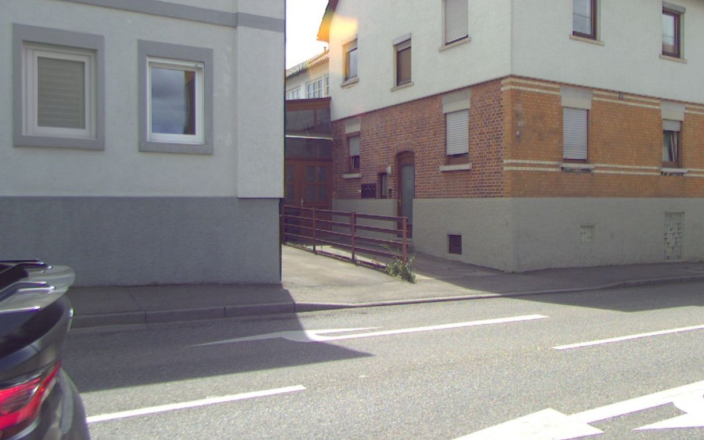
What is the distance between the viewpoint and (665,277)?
1268cm

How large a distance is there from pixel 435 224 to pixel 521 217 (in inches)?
107

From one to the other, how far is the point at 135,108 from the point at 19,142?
163 cm

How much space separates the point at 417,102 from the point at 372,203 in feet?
12.0

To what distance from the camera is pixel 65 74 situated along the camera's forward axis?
1224 centimetres

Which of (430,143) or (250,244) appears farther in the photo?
(430,143)

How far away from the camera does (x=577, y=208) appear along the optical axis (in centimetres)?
1399

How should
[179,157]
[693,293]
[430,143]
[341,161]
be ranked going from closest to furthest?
[179,157]
[693,293]
[430,143]
[341,161]

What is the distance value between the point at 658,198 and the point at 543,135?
4665 millimetres

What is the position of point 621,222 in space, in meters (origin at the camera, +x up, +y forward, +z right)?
(-0.07, 14.87, 7.11)

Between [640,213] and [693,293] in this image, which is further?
[640,213]

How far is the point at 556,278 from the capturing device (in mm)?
11981

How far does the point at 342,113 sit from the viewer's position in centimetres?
1941

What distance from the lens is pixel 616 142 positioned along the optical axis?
1479cm

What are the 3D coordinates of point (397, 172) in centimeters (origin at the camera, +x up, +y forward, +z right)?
(136, 1701, 136)

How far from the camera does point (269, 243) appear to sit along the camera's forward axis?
32.7ft

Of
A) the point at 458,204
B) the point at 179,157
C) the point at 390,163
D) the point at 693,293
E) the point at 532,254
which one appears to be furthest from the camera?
the point at 390,163

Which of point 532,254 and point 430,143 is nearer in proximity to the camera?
point 532,254

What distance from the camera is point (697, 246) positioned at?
1669 centimetres

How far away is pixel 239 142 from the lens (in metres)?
9.63

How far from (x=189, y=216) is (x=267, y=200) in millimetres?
1339

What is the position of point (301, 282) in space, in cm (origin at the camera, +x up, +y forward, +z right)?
(-108, 1041, -90)

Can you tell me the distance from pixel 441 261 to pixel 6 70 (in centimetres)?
973
